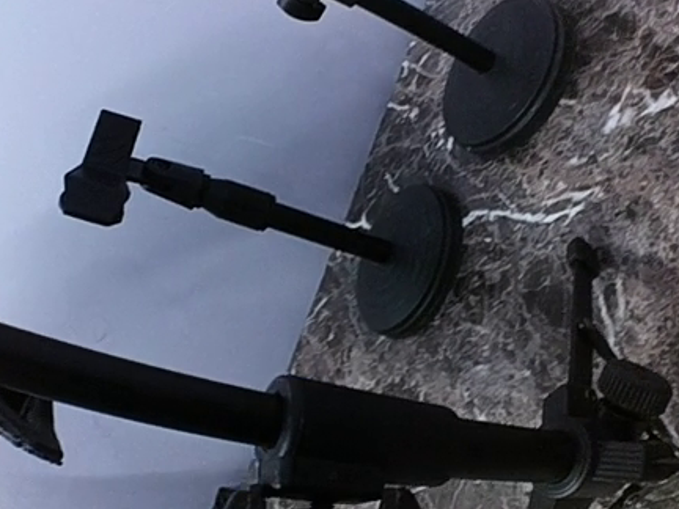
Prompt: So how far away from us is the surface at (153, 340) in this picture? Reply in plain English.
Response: The depth of the surface at (153, 340) is 52.2 cm.

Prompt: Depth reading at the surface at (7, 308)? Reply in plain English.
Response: As far as I can tell, the surface at (7, 308) is 46.8 cm from the camera.

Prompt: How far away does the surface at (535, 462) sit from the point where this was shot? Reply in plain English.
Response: The z-distance from the camera to the surface at (535, 462) is 11.6 cm.

